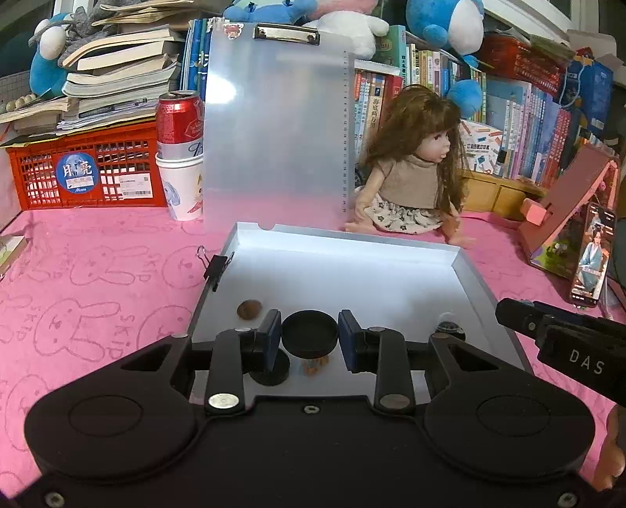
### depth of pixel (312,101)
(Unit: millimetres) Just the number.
400

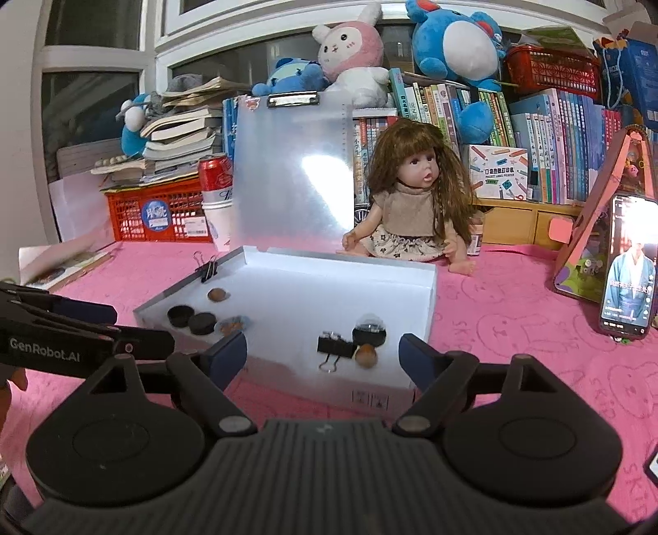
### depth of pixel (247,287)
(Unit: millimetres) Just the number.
409

